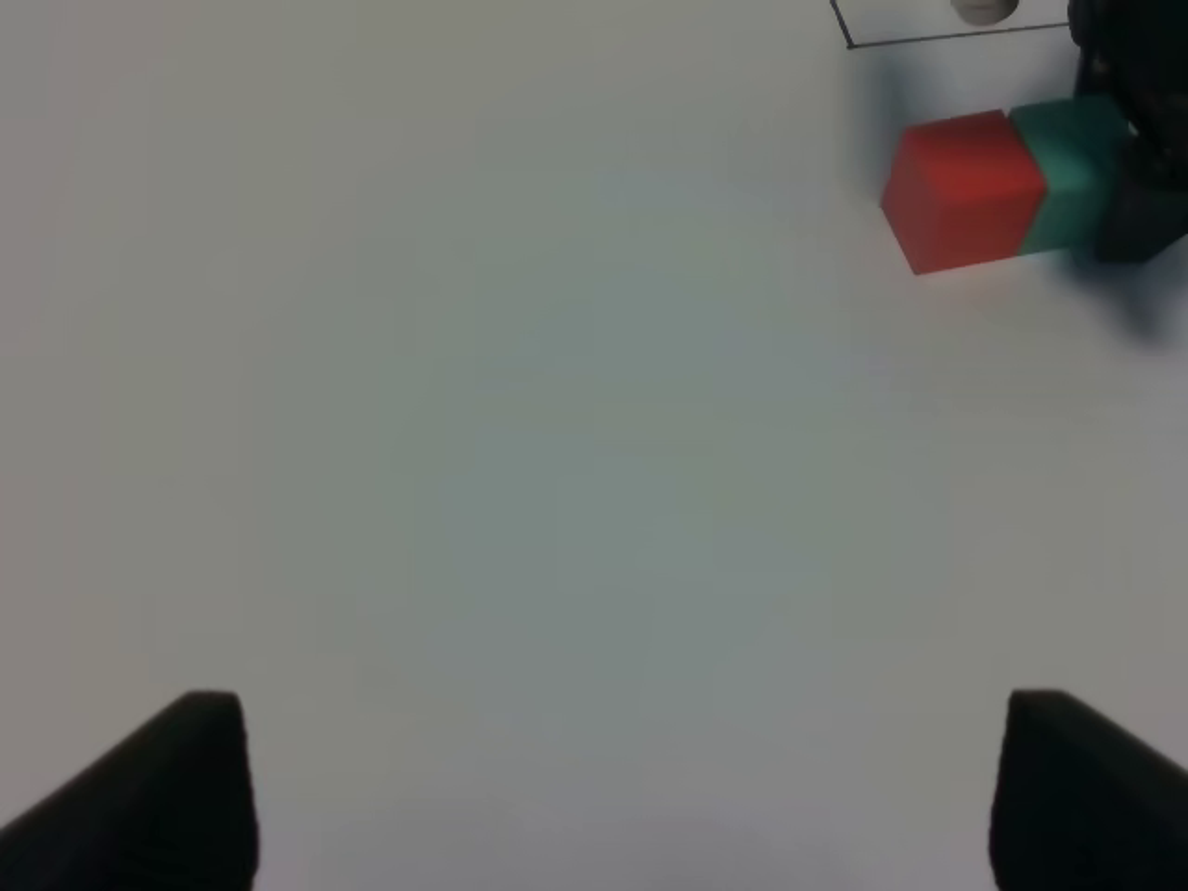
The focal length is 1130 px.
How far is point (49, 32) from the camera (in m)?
0.500
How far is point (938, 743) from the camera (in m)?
0.322
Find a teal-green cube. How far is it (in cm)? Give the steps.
Pixel: (1070, 134)
Edges: (1067, 100), (1077, 246)
Size in the image = sqrt((1077 - 1067)^2 + (246 - 100)^2) = 146 px
Physical size ≈ 5.2 cm
Distance = focal length * physical size / size in the image = 1130 * 5.2 / 146 = 40.2 cm
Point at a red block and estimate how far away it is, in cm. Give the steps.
Pixel: (962, 195)
Edges: (882, 206), (1044, 176)
Size in the image = sqrt((1044 - 882)^2 + (206 - 176)^2) = 165 px
Physical size ≈ 5.9 cm
Distance = focal length * physical size / size in the image = 1130 * 5.9 / 165 = 40.4 cm
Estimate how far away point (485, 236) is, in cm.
43.1
